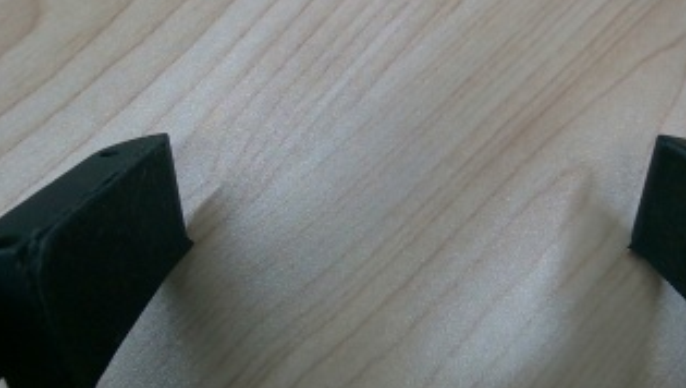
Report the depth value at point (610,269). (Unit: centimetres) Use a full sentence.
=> Measured from the camera, point (610,269) is 9 centimetres away.
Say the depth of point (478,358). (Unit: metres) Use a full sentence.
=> Point (478,358) is at a depth of 0.09 metres.
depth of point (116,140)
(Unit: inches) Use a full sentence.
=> Point (116,140) has a depth from the camera of 4 inches.
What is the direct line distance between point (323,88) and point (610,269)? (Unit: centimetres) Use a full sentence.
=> The actual distance between point (323,88) and point (610,269) is close to 7 centimetres.
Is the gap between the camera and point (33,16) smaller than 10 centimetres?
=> no
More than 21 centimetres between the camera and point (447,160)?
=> no
